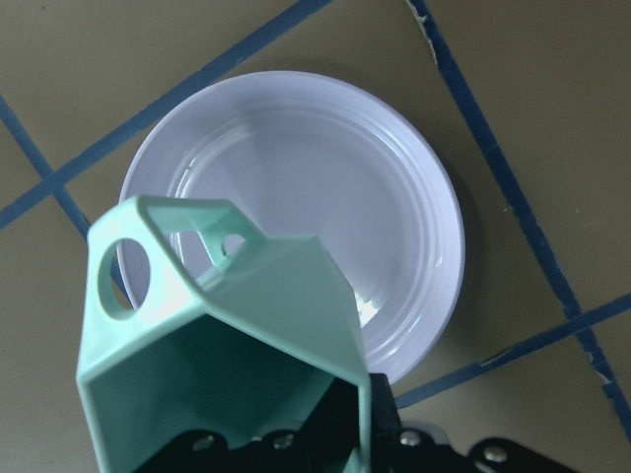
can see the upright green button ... No.
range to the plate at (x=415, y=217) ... 25.6 centimetres.
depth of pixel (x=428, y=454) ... 10.7 centimetres.
